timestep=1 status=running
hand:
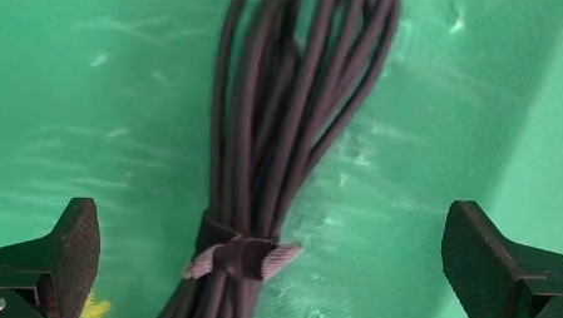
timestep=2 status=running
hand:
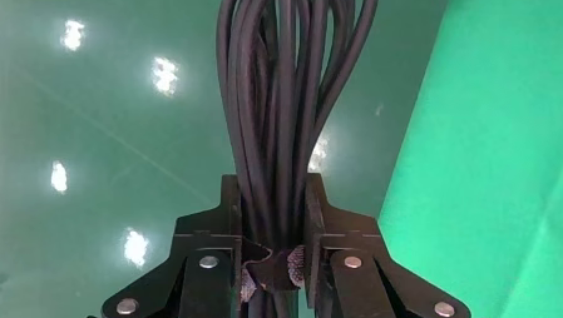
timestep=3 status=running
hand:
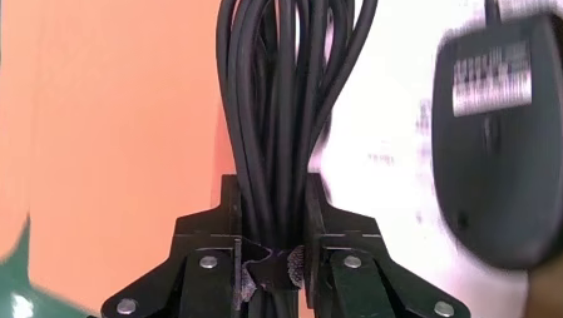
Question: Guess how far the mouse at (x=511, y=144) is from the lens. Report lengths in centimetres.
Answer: Around 22.3 centimetres

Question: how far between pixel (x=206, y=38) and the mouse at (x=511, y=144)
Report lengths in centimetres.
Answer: Around 15.3 centimetres

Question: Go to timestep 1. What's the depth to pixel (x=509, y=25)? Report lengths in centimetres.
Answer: Around 17.1 centimetres

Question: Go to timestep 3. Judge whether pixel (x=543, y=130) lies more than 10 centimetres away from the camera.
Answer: Yes

